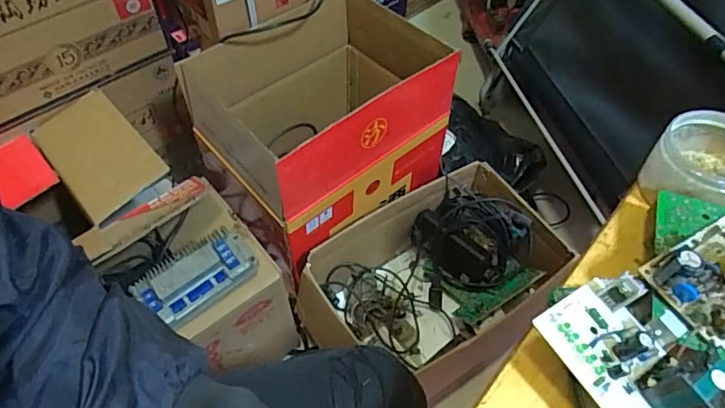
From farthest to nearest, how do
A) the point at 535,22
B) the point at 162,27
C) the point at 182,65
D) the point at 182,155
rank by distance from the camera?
the point at 182,155 → the point at 535,22 → the point at 162,27 → the point at 182,65

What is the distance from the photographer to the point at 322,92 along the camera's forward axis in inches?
42.06

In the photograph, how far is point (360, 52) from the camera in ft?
3.340

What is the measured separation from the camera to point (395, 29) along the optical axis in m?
0.886

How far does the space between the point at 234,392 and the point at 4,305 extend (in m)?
0.148

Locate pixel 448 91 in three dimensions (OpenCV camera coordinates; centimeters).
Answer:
(14.7, -19.4, 87.7)

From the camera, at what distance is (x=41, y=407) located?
307 mm

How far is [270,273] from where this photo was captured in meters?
0.717

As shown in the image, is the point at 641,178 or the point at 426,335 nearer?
the point at 641,178

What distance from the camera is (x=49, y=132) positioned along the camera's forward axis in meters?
0.869

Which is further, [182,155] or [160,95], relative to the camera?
[182,155]

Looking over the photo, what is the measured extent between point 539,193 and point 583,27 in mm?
372

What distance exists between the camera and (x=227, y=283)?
0.684m

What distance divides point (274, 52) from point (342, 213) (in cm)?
31.4

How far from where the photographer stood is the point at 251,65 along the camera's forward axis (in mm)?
876

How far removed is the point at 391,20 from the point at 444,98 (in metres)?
0.163

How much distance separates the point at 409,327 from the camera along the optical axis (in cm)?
93.6

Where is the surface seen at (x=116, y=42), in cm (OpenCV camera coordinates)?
(-44.0, -28.8, 86.9)

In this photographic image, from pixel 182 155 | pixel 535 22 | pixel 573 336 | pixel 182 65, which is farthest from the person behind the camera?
pixel 182 155

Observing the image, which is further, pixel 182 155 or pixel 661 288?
pixel 182 155

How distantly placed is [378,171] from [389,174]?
0.106 feet

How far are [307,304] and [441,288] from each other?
0.897 feet

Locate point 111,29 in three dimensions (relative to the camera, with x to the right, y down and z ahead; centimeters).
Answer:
(-43.7, -30.2, 84.5)
